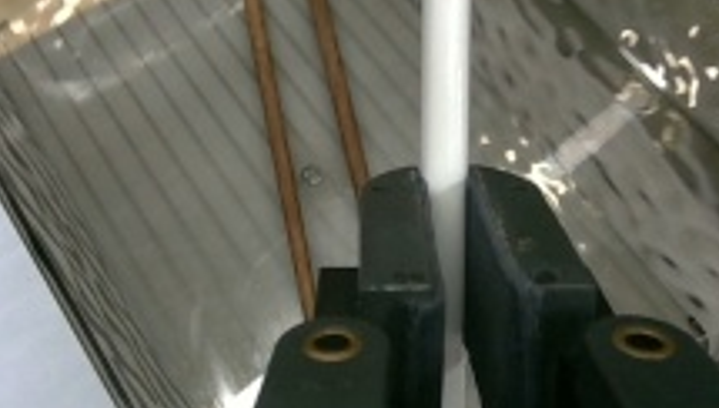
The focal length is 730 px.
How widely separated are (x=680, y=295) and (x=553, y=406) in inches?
7.11

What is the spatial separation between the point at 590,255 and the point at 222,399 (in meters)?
0.129

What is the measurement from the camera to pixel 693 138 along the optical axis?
0.605 ft

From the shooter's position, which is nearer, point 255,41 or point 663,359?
point 663,359

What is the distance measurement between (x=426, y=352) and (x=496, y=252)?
15mm

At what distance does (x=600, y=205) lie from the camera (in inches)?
9.72

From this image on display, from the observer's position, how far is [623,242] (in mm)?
244

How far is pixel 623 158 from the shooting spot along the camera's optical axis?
8.55 inches

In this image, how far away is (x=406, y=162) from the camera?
0.851 ft

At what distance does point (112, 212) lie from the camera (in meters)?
0.256

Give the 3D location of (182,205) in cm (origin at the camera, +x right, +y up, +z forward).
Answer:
(-6.2, 0.0, 25.6)

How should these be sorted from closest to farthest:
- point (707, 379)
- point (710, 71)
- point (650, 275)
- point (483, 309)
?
point (707, 379) → point (483, 309) → point (710, 71) → point (650, 275)

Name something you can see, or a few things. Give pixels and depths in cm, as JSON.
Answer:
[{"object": "bin", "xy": [95, 229], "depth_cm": 25.5}]

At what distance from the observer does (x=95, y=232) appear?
10.01 inches

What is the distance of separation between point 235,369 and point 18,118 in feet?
0.410

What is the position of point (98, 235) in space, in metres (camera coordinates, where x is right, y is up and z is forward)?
(-0.090, -0.011, 0.254)

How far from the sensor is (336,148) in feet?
0.861

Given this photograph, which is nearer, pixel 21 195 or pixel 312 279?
pixel 21 195
